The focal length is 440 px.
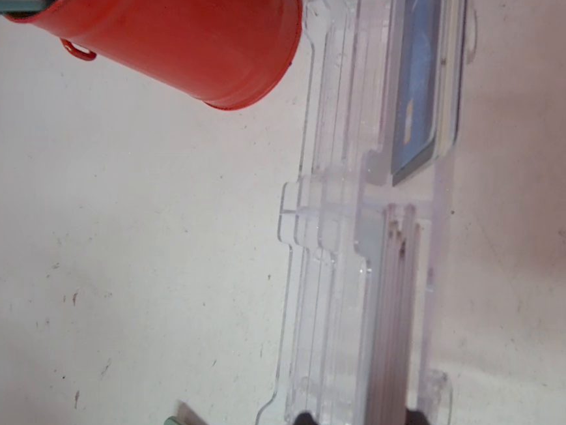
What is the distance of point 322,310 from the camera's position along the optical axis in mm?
224

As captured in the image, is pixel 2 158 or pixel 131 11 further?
pixel 2 158

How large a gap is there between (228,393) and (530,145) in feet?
0.646

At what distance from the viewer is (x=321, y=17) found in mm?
246

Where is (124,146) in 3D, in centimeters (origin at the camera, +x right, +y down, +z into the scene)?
(-11.0, -4.6, 33.5)

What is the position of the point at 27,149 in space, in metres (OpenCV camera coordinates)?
(-0.213, -0.052, 0.413)

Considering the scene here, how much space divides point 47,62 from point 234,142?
0.236 metres

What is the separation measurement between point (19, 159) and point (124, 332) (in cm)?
20.1

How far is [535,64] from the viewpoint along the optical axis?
0.173 m

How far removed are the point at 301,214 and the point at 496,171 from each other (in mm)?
103

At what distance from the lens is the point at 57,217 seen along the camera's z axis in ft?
1.225

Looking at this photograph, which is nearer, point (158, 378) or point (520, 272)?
point (520, 272)

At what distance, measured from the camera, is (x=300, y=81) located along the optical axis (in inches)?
9.85

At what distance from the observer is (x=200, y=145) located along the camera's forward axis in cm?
29.0

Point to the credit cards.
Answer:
[393, 312]

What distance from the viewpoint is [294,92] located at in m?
0.251

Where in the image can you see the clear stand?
[329,231]

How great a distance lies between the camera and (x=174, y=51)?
0.720ft

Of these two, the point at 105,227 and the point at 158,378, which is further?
the point at 105,227
